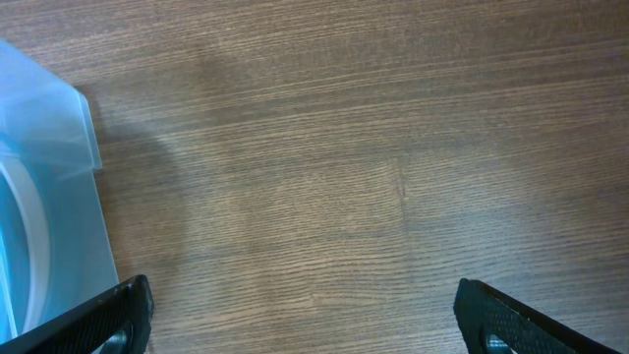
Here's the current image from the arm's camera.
* **left/right shift for the container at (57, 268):** Left 0.14 metres
* **end effector advance needed to reach the container:** 0.07 metres
